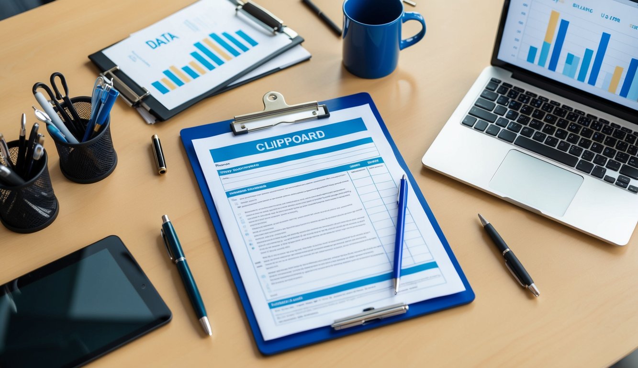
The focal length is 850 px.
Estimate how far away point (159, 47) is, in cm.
111.5
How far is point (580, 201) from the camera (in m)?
0.963
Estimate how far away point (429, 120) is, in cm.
105.7
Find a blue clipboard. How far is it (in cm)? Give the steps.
Pixel: (323, 330)
Endpoints: (180, 133), (419, 315)
Span in pixels = sqrt((419 - 180)**2 + (315 - 133)**2) = 300 px
Real span ~ 32.1 cm
Distance = focal length * real span / span in pixels = 850 * 32.1 / 300 = 91.0 cm
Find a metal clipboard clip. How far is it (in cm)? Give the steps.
Pixel: (277, 114)
Endpoints: (230, 124), (326, 106)
Span in pixels = sqrt((326 - 230)**2 + (124 - 106)**2) = 98 px
Real span ~ 12.0 cm
Distance = focal length * real span / span in pixels = 850 * 12.0 / 98 = 104.1 cm
